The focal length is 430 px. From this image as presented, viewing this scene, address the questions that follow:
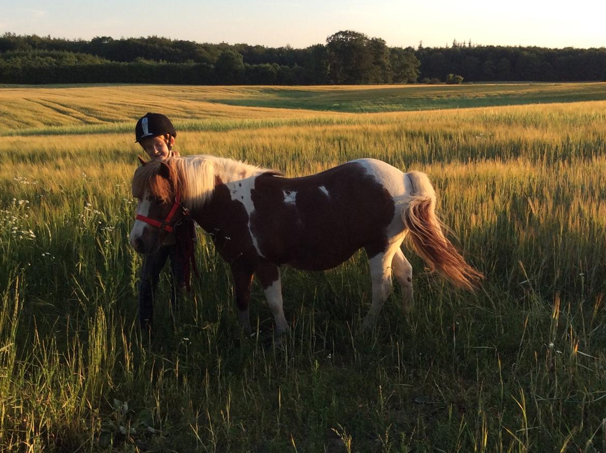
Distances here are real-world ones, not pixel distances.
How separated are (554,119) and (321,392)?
13.5 m

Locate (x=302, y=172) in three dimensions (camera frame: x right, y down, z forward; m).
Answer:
(-0.01, -0.74, 5.91)

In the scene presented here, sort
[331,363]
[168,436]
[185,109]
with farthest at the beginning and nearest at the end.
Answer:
[185,109], [331,363], [168,436]

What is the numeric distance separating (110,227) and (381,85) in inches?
2622

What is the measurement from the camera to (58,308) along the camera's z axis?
327cm

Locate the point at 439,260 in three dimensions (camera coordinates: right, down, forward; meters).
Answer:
(0.88, 0.22, 2.75)

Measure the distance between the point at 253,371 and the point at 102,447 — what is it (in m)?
0.81

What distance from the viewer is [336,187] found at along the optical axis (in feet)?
8.61

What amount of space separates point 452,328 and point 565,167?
177 inches

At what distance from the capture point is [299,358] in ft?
8.42

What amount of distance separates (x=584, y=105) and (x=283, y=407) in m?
22.0

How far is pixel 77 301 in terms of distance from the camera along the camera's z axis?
10.9 ft

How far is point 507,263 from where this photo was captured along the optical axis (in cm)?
342

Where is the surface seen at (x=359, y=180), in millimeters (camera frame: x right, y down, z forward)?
(346, -284, 2611)

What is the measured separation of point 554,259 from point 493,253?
43cm

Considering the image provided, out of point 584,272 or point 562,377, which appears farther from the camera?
point 584,272

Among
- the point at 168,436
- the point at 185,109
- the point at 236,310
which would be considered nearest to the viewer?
the point at 168,436

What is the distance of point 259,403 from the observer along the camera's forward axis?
220 centimetres

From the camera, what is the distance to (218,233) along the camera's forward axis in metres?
2.69

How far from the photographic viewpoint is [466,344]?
8.18ft

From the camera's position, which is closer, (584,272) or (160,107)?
(584,272)

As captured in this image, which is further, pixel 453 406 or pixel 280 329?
pixel 280 329

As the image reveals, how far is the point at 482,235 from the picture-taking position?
3645 millimetres
